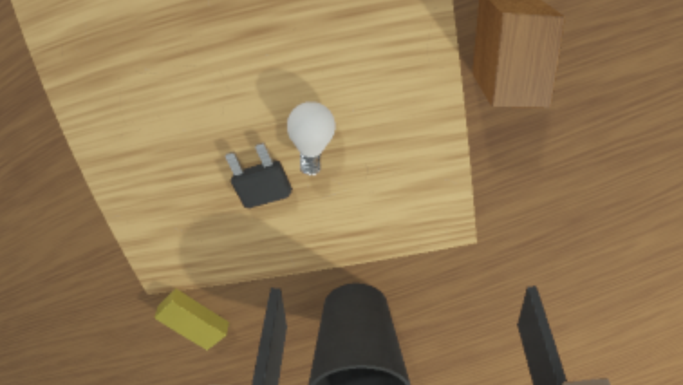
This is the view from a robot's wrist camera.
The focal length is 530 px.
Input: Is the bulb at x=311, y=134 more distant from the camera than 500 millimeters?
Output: nope
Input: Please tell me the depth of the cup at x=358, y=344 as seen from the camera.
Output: approximately 36 centimeters
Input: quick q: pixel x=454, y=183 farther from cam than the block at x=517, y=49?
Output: yep
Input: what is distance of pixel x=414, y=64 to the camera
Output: approximately 32 centimeters
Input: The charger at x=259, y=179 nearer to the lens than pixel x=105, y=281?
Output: yep
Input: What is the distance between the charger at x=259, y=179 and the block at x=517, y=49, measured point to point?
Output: approximately 18 centimeters
